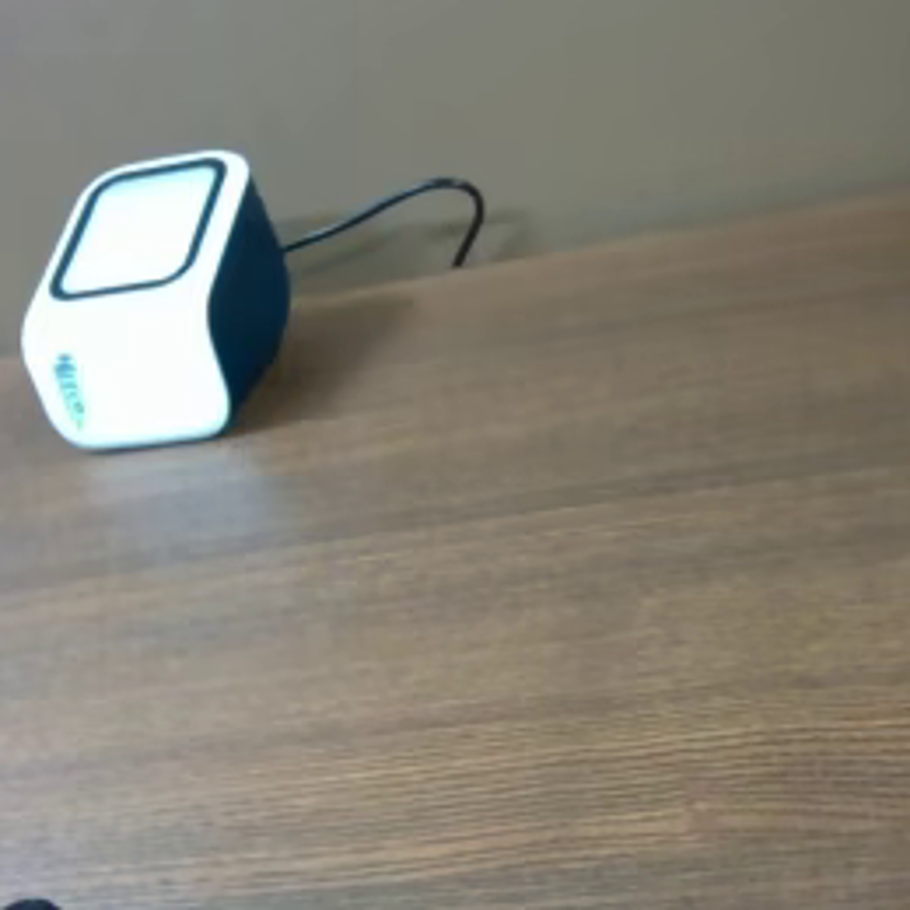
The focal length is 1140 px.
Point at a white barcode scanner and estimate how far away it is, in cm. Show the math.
Position in the image: (159, 306)
Endpoints: (25, 322), (288, 282)
Size in pixels = √((288 - 25)² + (322 - 282)²) = 266 px
Real size ≈ 11.4 cm
Depth = focal length × real size / size in pixels = 1140 × 11.4 / 266 = 48.9 cm
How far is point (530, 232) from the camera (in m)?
0.596
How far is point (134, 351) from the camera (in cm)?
47.0
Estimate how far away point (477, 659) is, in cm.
34.4
